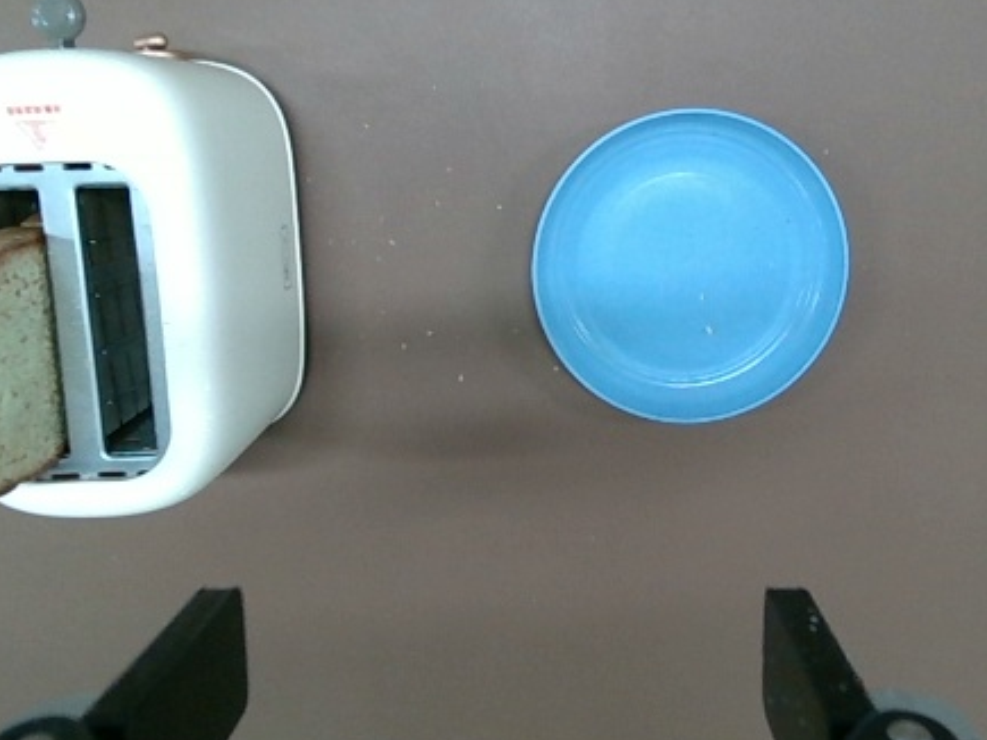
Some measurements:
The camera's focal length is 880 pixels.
**Question:** Which half of the photo, left or right, would you crop off to keep the toaster located at (150, 155)?
**Answer:** right

**Question:** Starting at the middle of the photo, does the path to the toaster located at (150, 155) head away from or towards the left border?
**Answer:** towards

